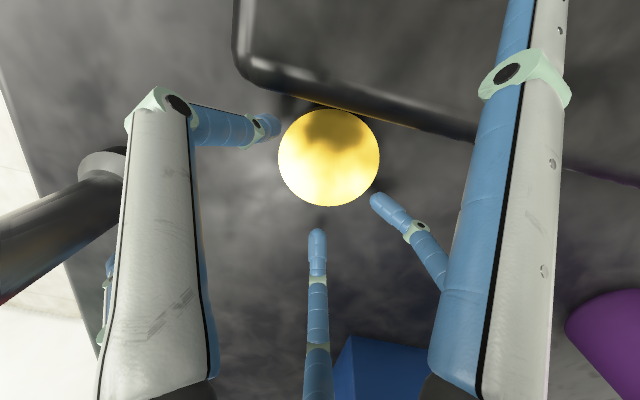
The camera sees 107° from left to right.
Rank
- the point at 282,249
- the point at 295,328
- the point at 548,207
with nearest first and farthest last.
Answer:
the point at 548,207, the point at 282,249, the point at 295,328

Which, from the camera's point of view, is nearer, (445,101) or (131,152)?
(131,152)

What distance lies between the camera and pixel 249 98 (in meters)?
0.165

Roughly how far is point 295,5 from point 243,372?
1.343 ft

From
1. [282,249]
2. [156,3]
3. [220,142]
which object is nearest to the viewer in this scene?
[220,142]

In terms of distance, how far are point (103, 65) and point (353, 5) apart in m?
0.167

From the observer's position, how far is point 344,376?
0.266 m

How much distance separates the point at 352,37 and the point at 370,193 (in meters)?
0.111

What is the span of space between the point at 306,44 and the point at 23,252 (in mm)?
170

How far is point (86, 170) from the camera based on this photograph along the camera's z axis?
0.170 metres

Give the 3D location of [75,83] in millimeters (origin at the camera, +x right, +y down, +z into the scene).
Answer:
(-169, -81, 165)

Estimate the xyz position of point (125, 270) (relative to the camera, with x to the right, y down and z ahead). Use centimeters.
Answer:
(-3.3, 1.2, 4.0)

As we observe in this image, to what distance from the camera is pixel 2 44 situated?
0.512 ft

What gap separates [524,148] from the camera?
45mm

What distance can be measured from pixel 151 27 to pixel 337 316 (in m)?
0.295

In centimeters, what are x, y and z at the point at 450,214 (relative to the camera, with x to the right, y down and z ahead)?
(11.1, 1.2, 20.2)

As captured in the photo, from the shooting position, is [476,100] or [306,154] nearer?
[476,100]

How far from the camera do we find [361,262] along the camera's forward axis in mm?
231

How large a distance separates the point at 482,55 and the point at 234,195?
0.187 meters

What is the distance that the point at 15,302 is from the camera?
1718mm

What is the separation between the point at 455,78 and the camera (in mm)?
124

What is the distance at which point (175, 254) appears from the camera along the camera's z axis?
0.143 ft
